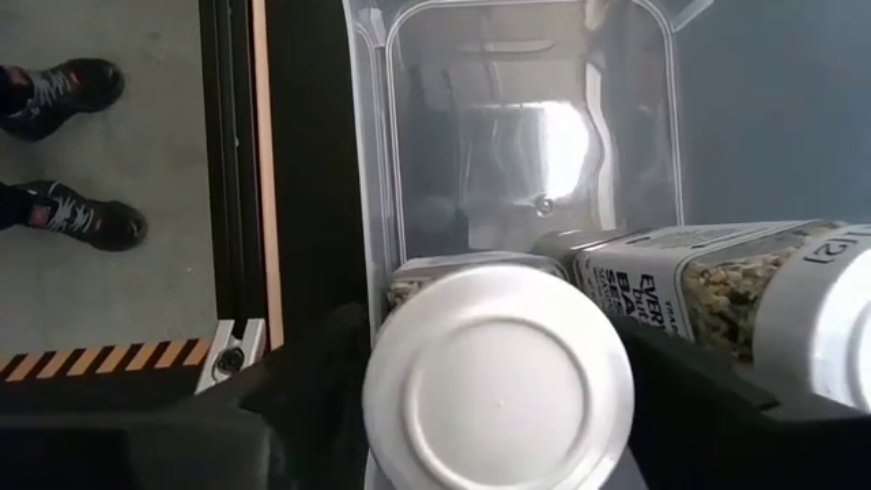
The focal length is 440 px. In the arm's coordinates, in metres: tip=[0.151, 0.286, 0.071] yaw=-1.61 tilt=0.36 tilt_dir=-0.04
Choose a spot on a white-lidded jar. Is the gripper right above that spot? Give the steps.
White-lidded jar: at (497, 388)
Going straight down, the gripper lands at: (477, 323)
Error right in the picture ≈ -0.001 m
Error up in the picture ≈ -0.004 m
Picture right, in the arm's axes = (cos(yaw), sin(yaw)) = (cos(-1.61), sin(-1.61)) = (-0.039, -0.999)
Picture up, in the arm's axes = (-sin(yaw), cos(yaw)) = (0.999, -0.039)
Move = error right · picture right + error up · picture up = -0.001 · (-0.039, -0.999) + (-0.004) · (0.999, -0.039) = (-0.004, 0.001) m
Target = tip + move = (0.151, 0.286) + (-0.004, 0.001) = (0.147, 0.287) m
Length of the move = √((-0.004)² + 0.001²) = 0.004 m
Lined up (within 0.02 m)? 0.004 < 0.02, so yes
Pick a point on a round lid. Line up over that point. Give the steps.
Round lid: at (407, 339)
Going straight down, the gripper lands at: (477, 323)
Error right in the picture ≈ -0.015 m
Error up in the picture ≈ 0.003 m
Picture right, in the arm's axes = (cos(yaw), sin(yaw)) = (cos(-1.61), sin(-1.61)) = (-0.039, -0.999)
Picture up, in the arm's axes = (-sin(yaw), cos(yaw)) = (0.999, -0.039)
Move = error right · picture right + error up · picture up = -0.015 · (-0.039, -0.999) + 0.003 · (0.999, -0.039) = (0.004, 0.015) m
Target = tip + move = (0.151, 0.286) + (0.004, 0.015) = (0.155, 0.301) m
Length of the move = √(0.004² + 0.015²) = 0.016 m
Lined up before moving (within 0.02 m)? 0.016 < 0.02, so yes
